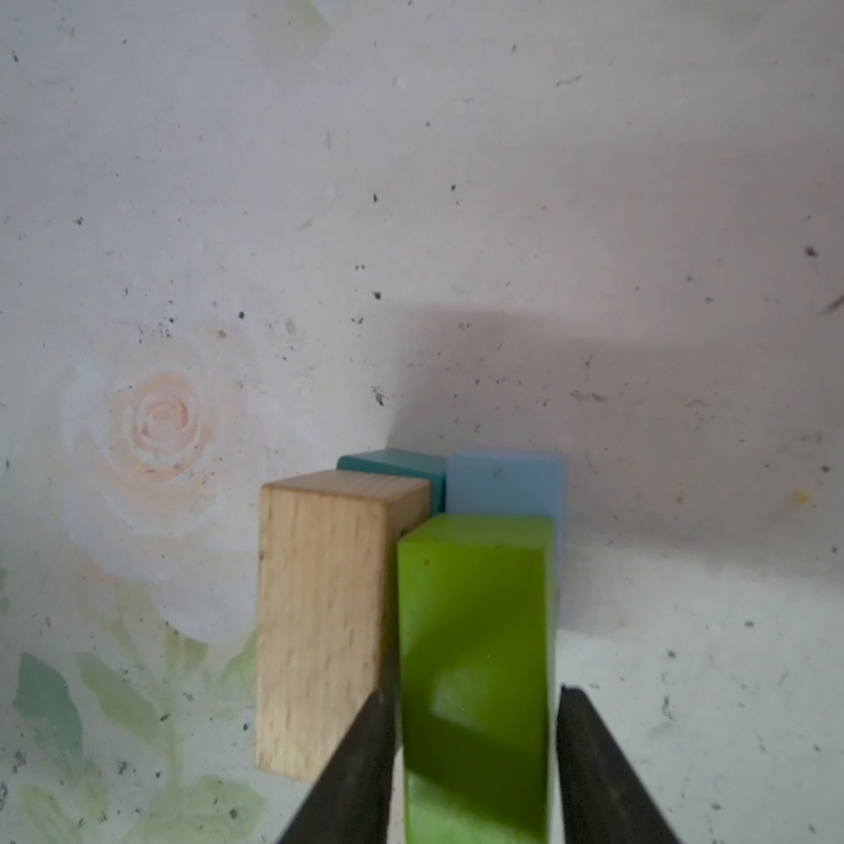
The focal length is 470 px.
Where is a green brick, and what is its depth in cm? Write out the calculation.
Position in the image: (476, 564)
Opposite edges: (401, 679), (553, 679)
Apparent size = 553 − 401 = 152 px
True size ≈ 2.9 cm
Distance = focal length × true size ÷ apparent size = 470 × 2.9 ÷ 152 = 9.0 cm
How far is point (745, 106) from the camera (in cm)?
12.7
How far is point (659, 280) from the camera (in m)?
0.135
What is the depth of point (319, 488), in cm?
9.9
